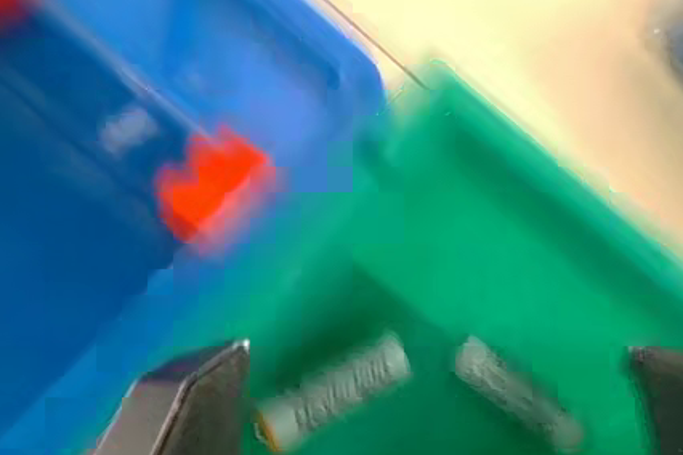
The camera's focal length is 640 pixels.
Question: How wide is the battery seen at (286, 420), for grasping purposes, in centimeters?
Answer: 1.4 centimeters

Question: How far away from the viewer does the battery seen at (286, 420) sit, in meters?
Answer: 0.171 meters

